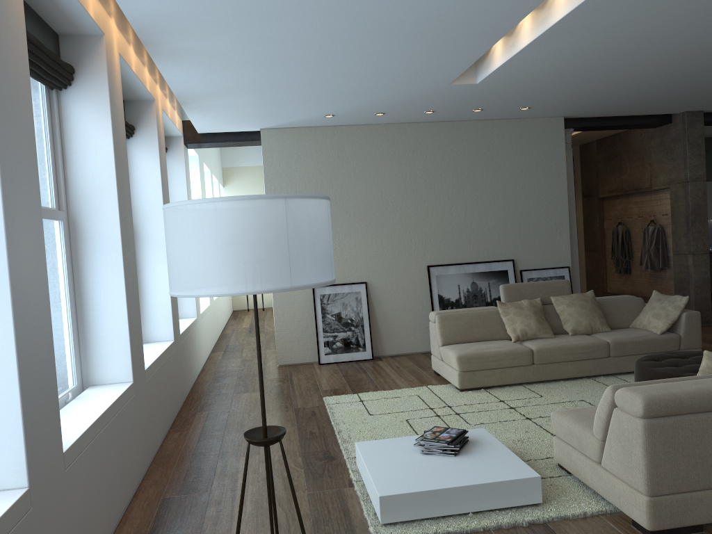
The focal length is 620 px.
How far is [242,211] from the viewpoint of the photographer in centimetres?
228

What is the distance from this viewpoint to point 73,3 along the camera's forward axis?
3538 mm

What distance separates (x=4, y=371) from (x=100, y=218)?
77.1 inches

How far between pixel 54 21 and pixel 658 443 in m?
4.13

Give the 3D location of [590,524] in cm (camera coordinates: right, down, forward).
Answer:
(120, 132, 316)

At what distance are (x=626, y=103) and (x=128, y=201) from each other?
6152mm

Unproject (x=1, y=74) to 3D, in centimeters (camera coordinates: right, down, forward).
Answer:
(-136, -74, 237)

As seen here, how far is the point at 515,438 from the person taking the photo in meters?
4.47

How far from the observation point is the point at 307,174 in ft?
25.6

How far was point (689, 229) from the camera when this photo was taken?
28.2ft

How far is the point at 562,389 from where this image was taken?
5.73 metres

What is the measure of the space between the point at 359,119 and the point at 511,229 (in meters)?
2.50

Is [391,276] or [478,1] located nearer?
[478,1]

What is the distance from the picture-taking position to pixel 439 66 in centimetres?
538

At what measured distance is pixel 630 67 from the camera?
232 inches

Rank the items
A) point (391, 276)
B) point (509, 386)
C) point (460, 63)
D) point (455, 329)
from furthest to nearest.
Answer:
point (391, 276) → point (455, 329) → point (509, 386) → point (460, 63)

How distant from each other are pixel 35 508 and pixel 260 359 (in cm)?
102

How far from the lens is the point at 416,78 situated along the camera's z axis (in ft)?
18.9

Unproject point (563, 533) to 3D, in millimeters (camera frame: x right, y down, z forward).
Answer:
(1039, 1335, 3087)

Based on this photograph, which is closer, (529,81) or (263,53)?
(263,53)

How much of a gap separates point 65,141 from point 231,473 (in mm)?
2479

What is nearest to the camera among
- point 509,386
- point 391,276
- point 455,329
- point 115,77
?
point 115,77

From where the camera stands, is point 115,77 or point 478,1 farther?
point 115,77
